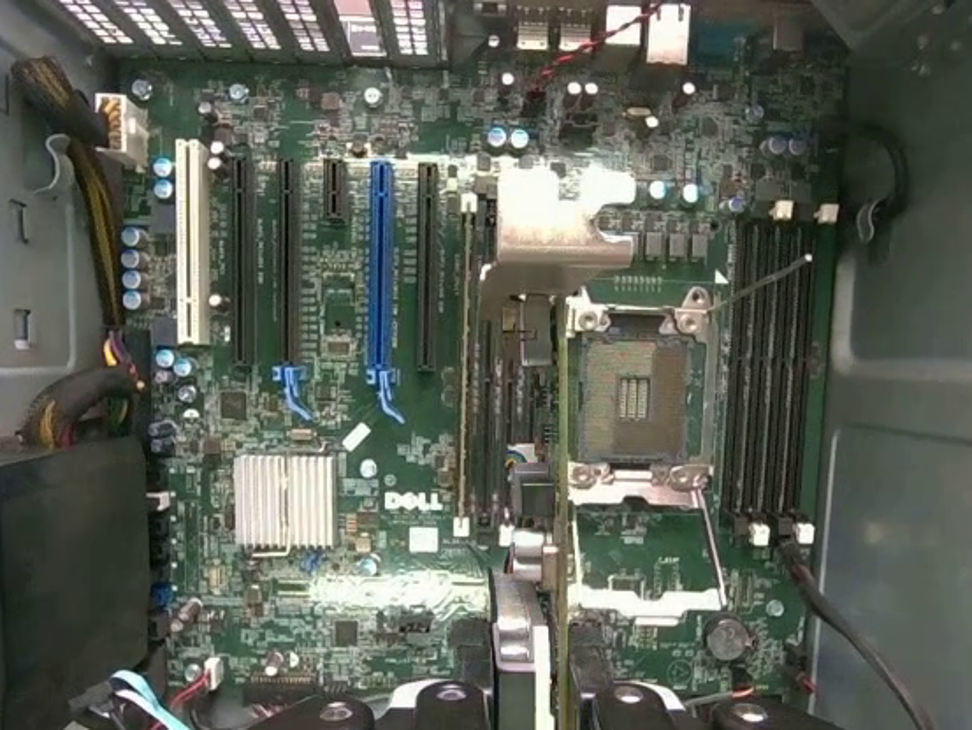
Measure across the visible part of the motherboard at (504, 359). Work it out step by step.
Physical span ≈ 30.4 cm
Endpoints: (154, 358), (824, 361)
Span in pixels = sqrt((824 - 154)^2 + (361 - 358)^2) = 670 px
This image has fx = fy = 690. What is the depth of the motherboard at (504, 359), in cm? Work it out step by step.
Distance from the camera = focal length * physical span / span in pixels = 690 * 30.4 / 670 = 31.3 cm
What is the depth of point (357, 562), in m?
0.323
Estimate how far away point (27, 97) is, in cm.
24.9
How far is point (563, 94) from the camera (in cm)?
30.5
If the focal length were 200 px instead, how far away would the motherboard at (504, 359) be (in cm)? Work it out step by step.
Distance from the camera = focal length * physical span / span in pixels = 200 * 30.4 / 670 = 9.1 cm
